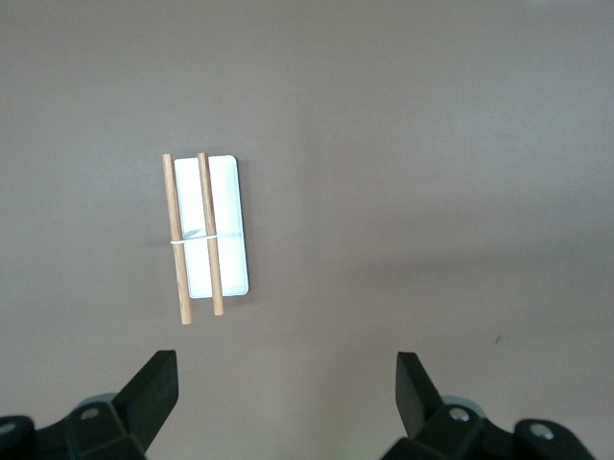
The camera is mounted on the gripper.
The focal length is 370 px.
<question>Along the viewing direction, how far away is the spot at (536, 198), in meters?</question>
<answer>0.652 meters.</answer>
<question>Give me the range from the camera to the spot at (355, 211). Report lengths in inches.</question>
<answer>25.5 inches.</answer>
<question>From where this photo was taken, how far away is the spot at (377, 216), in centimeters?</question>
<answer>65.0 centimeters.</answer>
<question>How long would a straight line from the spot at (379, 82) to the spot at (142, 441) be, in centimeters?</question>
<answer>61.9 centimeters.</answer>
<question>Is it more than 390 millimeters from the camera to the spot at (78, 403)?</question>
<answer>Yep.</answer>
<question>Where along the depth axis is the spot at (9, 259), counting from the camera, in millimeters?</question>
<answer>644 millimeters.</answer>
